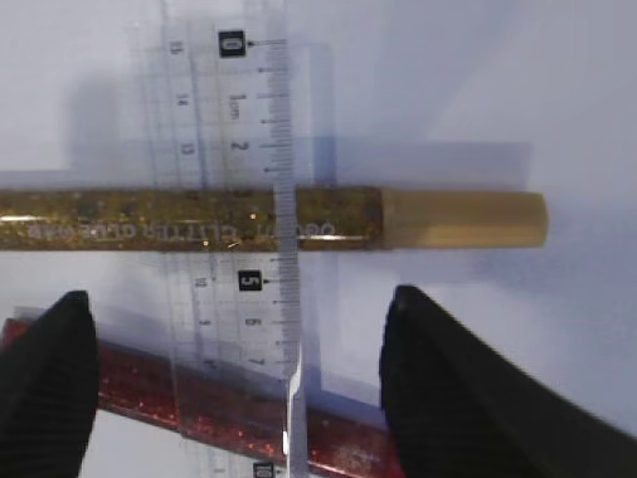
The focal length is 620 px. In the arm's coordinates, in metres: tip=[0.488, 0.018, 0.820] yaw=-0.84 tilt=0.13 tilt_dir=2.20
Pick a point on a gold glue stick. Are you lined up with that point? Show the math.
Gold glue stick: at (215, 219)
Going straight down, the gripper lands at: (242, 270)
Offset right in the picture ~ -0.006 m
Offset up in the picture ~ 0.010 m
Picture right, in the arm's axes = (cos(yaw), sin(yaw)) = (cos(-0.84), sin(-0.84)) = (0.667, -0.745)
Picture up, in the arm's axes = (-sin(yaw), cos(yaw)) = (0.745, 0.667)
Move = offset right * picture right + offset up * picture up = -0.006 * (0.667, -0.745) + 0.010 * (0.745, 0.667) = (0.003, 0.011) m
Target = tip + move = (0.488, 0.018) + (0.003, 0.011) = (0.491, 0.029) m
Length of the move = sqrt(0.003**2 + 0.011**2) = 0.011 m
Lined up (within 0.02 m)? 0.011 < 0.02, so yes
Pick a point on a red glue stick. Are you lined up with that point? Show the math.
Red glue stick: at (215, 408)
Going straight down, the gripper lands at: (242, 270)
Offset right in the picture ~ -0.006 m
Offset up in the picture ~ -0.038 m
Picture right, in the arm's axes = (cos(yaw), sin(yaw)) = (cos(-0.84), sin(-0.84)) = (0.667, -0.745)
Picture up, in the arm's axes = (-sin(yaw), cos(yaw)) = (0.745, 0.667)
Move = offset right * picture right + offset up * picture up = -0.006 * (0.667, -0.745) + (-0.038) * (0.745, 0.667) = (-0.032, -0.021) m
Target = tip + move = (0.488, 0.018) + (-0.032, -0.021) = (0.456, -0.003) m
Length of the move = sqrt((-0.032)**2 + (-0.021)**2) = 0.038 m
Lined up (within 0.02 m)? 0.038 >= 0.02, so no
